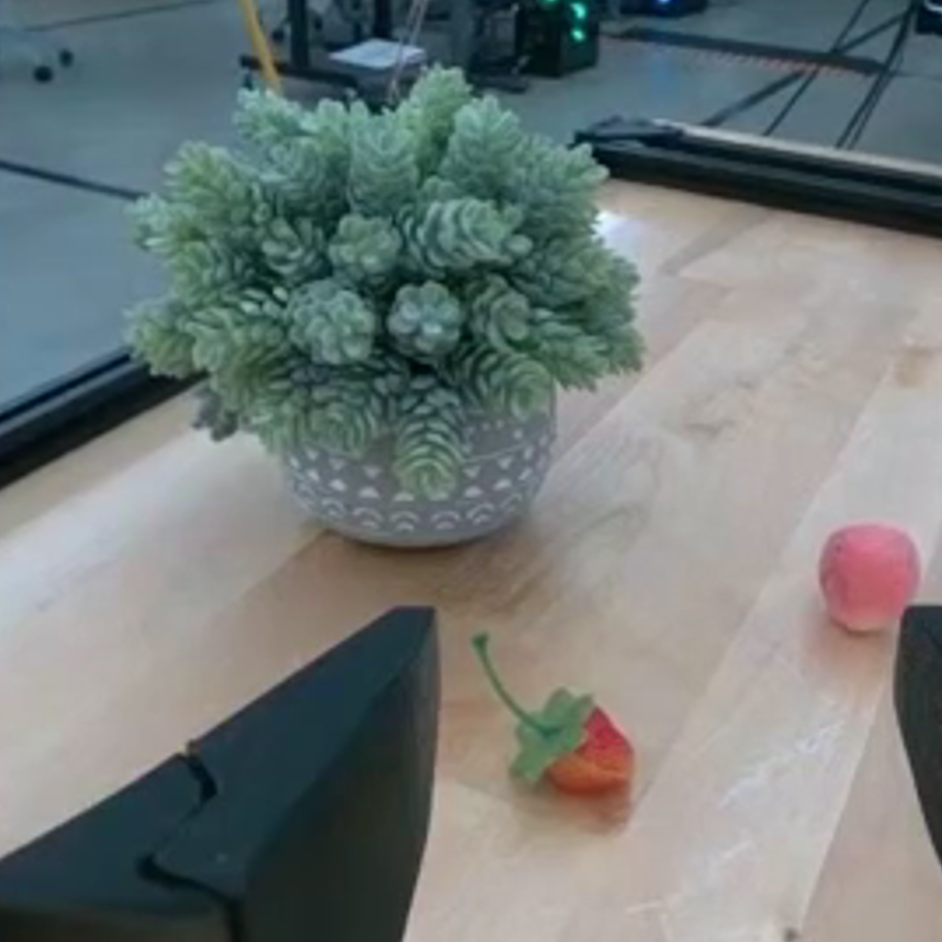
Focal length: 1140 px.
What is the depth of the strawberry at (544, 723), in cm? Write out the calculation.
Physical span ≈ 2.3 cm
Opposite edges: (515, 772), (564, 691)
Apparent span = √((564 − 515)² + (772 − 691)²) = 95 px
Depth = focal length × physical span / apparent span = 1140 × 2.3 / 95 = 27.6 cm
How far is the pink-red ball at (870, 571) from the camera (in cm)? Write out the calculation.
Physical span ≈ 3.1 cm
Opposite edges: (870, 527), (870, 628)
Apparent span = 628 − 527 = 101 px
Depth = focal length × physical span / apparent span = 1140 × 3.1 / 101 = 35.0 cm
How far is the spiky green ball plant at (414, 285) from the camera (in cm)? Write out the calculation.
Physical span ≈ 14.5 cm
Opposite edges: (131, 318), (625, 262)
Apparent span = √((625 − 131)² + (318 − 262)²) = 497 px
Depth = focal length × physical span / apparent span = 1140 × 14.5 / 497 = 33.3 cm
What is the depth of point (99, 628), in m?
0.332
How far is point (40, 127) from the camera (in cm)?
350.6
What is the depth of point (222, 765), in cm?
7.3
